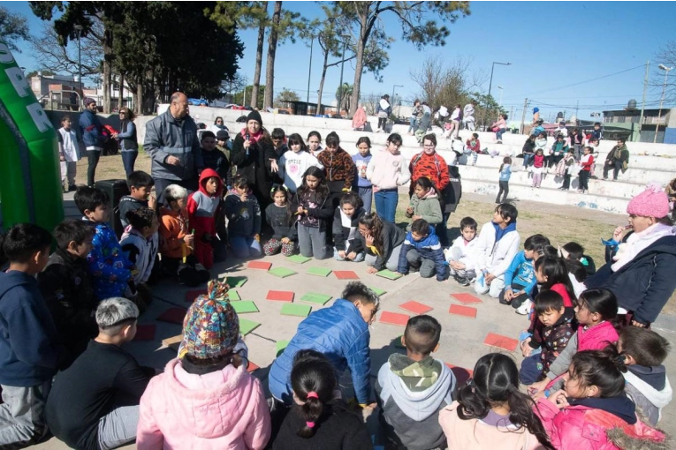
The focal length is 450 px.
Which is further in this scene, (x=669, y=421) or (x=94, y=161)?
(x=94, y=161)

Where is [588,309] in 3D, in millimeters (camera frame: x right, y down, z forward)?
(1760, 592, 3137)

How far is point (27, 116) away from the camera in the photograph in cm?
415

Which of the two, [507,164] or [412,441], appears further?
[507,164]

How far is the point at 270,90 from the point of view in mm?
22375

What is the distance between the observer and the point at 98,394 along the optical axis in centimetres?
240

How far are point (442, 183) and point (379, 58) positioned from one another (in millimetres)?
27063

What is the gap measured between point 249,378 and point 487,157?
51.0 feet

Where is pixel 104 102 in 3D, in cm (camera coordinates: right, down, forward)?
(-1400, -734, 2683)

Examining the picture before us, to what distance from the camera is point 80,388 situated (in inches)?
93.0

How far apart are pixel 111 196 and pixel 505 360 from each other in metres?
4.41

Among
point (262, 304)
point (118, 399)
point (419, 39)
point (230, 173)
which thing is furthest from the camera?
point (419, 39)

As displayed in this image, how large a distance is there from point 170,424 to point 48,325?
3.65ft

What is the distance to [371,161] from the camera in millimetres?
6918

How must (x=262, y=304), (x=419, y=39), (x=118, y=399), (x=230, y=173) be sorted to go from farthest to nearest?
(x=419, y=39)
(x=230, y=173)
(x=262, y=304)
(x=118, y=399)

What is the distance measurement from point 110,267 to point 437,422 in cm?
278

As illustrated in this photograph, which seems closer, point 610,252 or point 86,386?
point 86,386

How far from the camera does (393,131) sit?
2052cm

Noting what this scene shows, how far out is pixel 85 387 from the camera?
93.0 inches

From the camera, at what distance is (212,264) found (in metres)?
5.62

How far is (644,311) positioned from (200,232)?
176 inches

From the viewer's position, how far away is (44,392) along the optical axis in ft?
8.61

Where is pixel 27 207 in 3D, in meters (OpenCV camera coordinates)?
(-2.88, -0.16, 4.16)
